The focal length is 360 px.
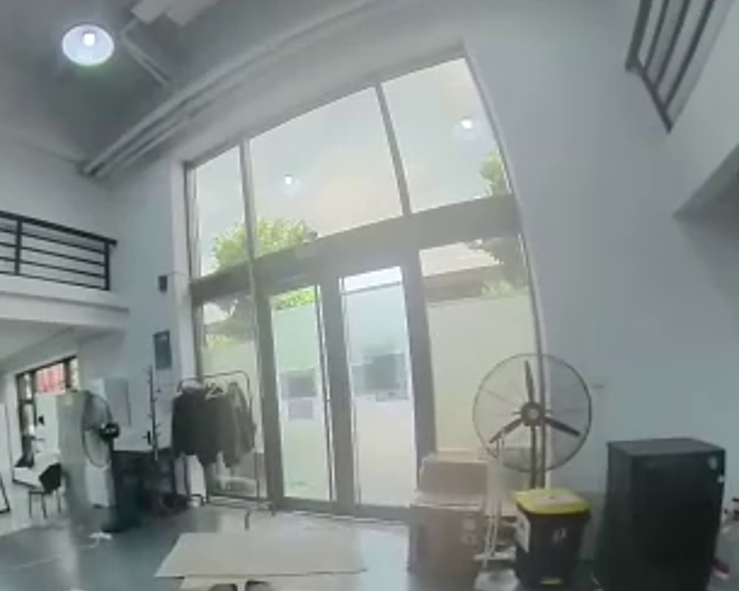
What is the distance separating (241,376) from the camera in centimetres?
348.7

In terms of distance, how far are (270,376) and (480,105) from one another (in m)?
3.327

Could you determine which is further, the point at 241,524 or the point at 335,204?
the point at 335,204

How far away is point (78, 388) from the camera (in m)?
3.487

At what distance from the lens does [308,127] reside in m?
4.016

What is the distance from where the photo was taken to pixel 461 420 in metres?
3.025

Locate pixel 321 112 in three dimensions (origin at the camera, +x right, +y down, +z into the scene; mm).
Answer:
(-436, -2021, 4017)

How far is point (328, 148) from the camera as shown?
12.800 feet

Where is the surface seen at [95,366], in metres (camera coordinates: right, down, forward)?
(-3.509, 0.772, 3.761)

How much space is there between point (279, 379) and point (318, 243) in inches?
56.11

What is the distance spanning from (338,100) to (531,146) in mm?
2040

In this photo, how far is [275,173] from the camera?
13.175 ft

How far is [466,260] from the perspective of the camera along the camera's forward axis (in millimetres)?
3327

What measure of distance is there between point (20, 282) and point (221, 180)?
8.376 feet

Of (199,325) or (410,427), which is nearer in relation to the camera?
(410,427)

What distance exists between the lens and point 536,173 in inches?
119.48

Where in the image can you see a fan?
(531,425)
